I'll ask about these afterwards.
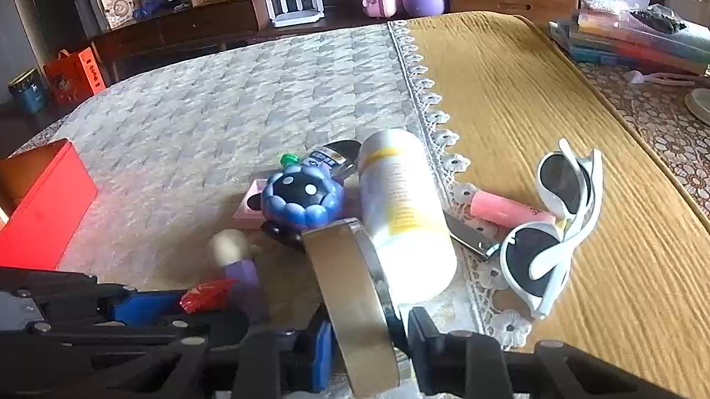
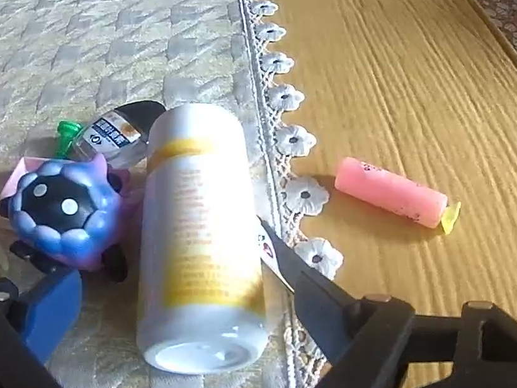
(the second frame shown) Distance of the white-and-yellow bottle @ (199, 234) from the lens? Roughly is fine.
16 centimetres

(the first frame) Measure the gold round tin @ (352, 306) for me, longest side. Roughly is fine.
6 centimetres

